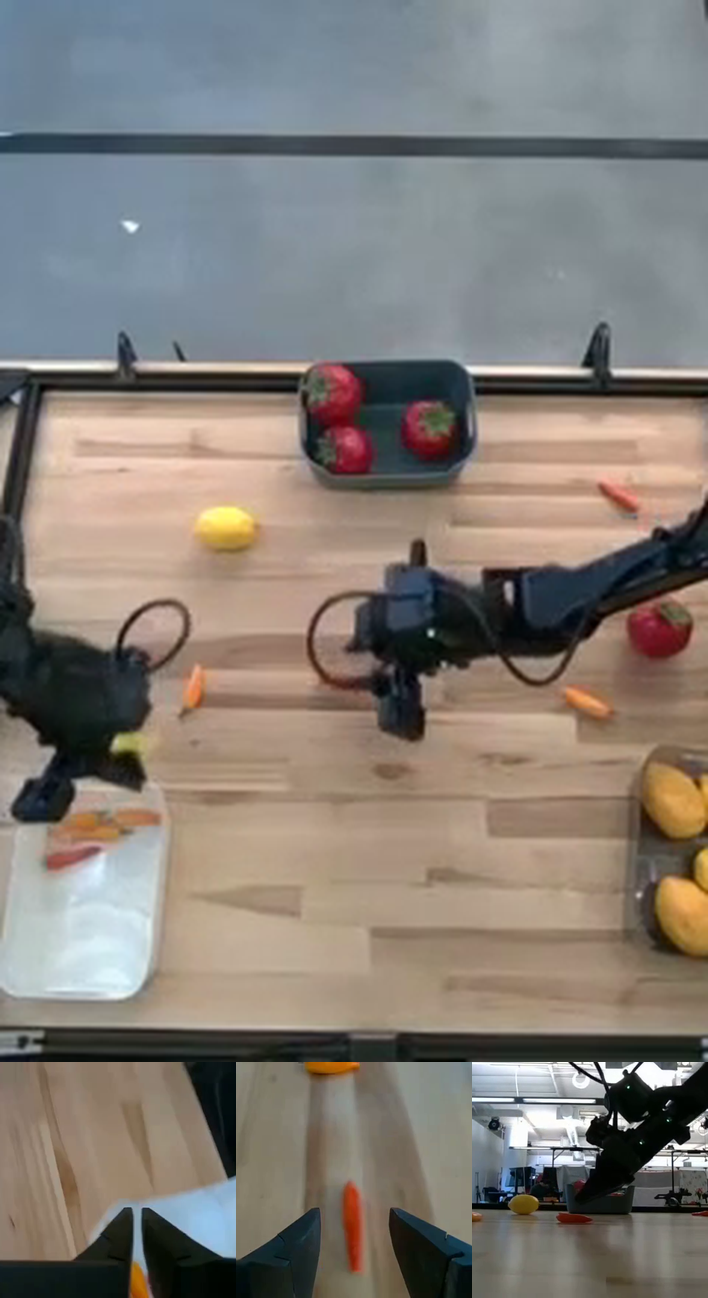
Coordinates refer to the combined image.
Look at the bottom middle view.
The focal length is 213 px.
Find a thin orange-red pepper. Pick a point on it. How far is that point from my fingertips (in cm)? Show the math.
Where the fingertips would meet: at (359, 1216), depth ≈ 10.9 cm
Thin orange-red pepper: at (351, 1226), depth ≈ 13.3 cm
Ahead = object depth - fingertip depth = 13.3 - 10.9 = 2.4 cm
Right of the fingertips ≈ -0.2 cm
Down from the fingertips ≈ 1.1 cm
Distance = √(ahead² + right² + down²) = √(2.4² + (-0.2)² + 1.1²) = 2.6 cm
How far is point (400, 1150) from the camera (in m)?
0.165
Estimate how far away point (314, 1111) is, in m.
0.191
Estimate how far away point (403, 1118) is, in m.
0.180
